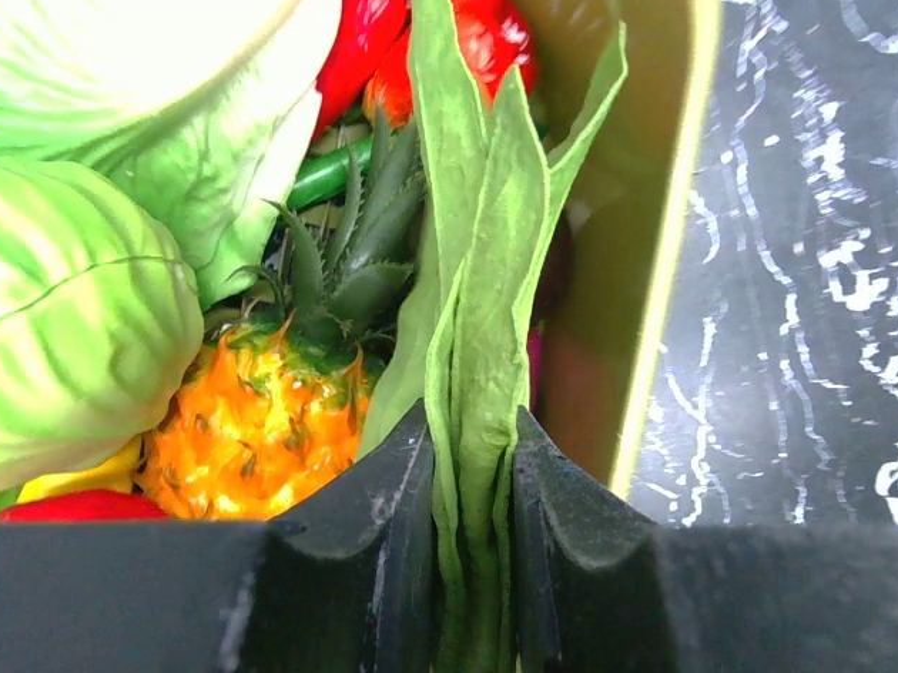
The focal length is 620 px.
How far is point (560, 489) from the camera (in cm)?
9.1
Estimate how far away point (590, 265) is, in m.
0.21
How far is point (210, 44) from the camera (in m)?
0.19
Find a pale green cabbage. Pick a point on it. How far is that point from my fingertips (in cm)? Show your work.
Where the fingertips would meet: at (473, 414), depth ≈ 14.9 cm
Pale green cabbage: at (46, 330), depth ≈ 14.2 cm
Ahead = object depth - fingertip depth = 14.2 - 14.9 = -0.7 cm
Right of the fingertips ≈ -10.0 cm
Down from the fingertips ≈ -2.0 cm
Distance = √(ahead² + right² + down²) = √((-0.7)² + (-10.0)² + (-2.0)²) = 10.2 cm
